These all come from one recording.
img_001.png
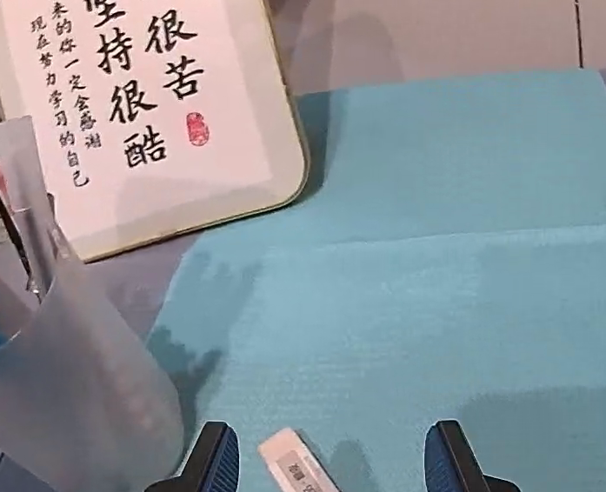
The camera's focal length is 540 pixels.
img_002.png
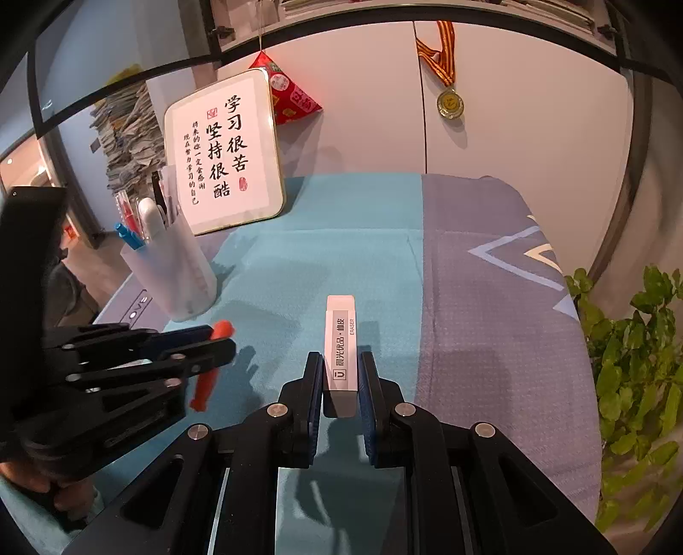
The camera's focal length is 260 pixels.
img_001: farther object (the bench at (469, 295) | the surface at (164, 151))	The surface at (164, 151).
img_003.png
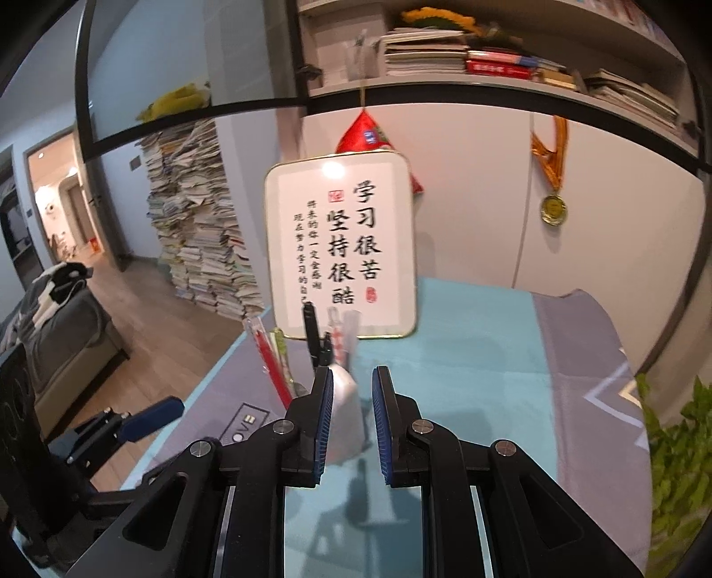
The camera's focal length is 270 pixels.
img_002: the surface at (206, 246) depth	34 centimetres.
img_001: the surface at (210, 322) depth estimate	26 centimetres.
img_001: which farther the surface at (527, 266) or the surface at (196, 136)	The surface at (196, 136).
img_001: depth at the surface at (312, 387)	21 centimetres.
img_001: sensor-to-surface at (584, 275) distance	21 centimetres.
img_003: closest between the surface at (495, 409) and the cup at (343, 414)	The cup at (343, 414).
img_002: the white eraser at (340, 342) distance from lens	13 centimetres.
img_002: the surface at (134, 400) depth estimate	8 centimetres.
